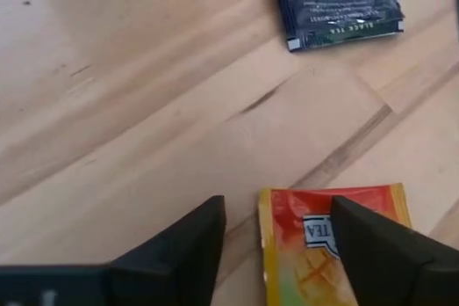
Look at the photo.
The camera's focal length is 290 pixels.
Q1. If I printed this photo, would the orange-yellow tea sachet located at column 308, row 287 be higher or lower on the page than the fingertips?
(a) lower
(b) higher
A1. a

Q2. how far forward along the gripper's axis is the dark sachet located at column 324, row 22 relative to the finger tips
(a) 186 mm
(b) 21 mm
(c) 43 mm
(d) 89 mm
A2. c

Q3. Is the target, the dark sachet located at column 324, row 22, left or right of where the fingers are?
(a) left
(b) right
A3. b

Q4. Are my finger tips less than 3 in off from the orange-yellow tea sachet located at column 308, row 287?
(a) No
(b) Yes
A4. b

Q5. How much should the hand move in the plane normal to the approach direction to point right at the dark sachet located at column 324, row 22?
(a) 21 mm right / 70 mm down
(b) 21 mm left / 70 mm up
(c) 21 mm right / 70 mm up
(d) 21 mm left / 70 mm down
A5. c

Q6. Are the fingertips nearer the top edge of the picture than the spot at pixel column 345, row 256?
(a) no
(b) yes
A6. b

